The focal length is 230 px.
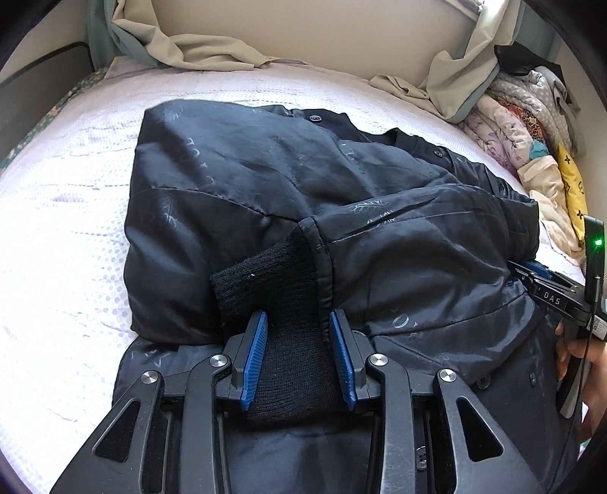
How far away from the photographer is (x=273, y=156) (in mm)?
134

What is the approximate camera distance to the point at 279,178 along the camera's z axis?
0.127 meters

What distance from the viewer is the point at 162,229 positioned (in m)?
0.104

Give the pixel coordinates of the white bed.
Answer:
(68, 227)

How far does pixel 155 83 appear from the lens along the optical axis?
13.94 inches

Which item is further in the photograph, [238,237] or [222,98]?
[222,98]

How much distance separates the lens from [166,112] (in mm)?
123

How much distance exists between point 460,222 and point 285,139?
0.138 metres

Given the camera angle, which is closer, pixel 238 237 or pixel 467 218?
pixel 238 237

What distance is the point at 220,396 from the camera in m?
0.061

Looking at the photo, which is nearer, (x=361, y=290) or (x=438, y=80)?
(x=361, y=290)

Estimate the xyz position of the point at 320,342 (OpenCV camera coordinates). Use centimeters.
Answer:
(1.2, 4.1, 10.7)

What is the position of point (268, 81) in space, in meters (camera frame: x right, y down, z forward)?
(-0.062, -0.383, 0.399)

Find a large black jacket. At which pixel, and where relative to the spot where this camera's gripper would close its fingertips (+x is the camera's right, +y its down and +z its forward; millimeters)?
(265, 182), offset (-17, -76, -7)

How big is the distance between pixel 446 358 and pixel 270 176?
0.151m

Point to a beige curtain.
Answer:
[182,49]

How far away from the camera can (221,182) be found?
0.115 meters

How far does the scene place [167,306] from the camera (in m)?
0.099

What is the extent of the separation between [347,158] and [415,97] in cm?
73.6
